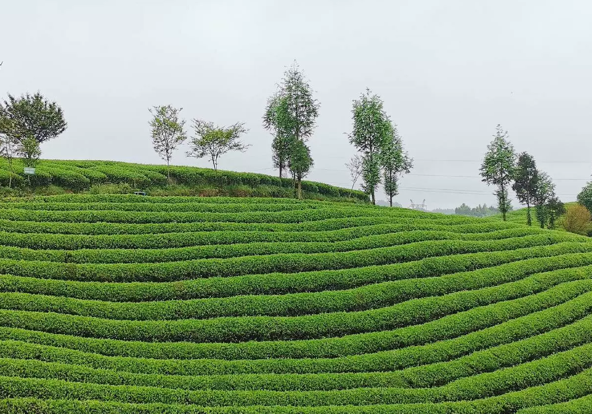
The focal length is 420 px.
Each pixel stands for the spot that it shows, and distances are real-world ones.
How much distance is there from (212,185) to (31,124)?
14.6m

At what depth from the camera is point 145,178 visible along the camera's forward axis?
25336 mm

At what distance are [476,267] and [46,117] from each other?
3013 cm

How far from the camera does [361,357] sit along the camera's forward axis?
461 inches

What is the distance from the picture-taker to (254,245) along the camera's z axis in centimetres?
1626

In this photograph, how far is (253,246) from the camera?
16239mm

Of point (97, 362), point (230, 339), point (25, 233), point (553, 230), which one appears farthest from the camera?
point (553, 230)

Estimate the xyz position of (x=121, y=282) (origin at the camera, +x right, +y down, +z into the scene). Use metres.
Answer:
(-5.65, 2.41, 13.15)

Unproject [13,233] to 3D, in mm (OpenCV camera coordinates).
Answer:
(-10227, 970, 14282)

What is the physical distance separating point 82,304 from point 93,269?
1.89 m

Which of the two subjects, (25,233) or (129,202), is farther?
(129,202)

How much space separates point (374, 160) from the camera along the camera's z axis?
32.9 metres

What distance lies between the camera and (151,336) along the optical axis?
1119 cm

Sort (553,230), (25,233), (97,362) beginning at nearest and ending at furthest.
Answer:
1. (97,362)
2. (25,233)
3. (553,230)

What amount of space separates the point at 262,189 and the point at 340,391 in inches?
853

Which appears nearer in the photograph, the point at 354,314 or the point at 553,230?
the point at 354,314

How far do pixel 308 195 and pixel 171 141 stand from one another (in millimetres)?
12734

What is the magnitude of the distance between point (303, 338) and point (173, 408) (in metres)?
4.59

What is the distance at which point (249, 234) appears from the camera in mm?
17276

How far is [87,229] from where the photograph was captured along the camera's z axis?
51.5 ft

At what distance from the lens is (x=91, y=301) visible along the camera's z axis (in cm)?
1170

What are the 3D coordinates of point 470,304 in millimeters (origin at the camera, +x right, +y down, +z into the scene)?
(5735, 3219, 15117)

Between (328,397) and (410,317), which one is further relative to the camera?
(410,317)
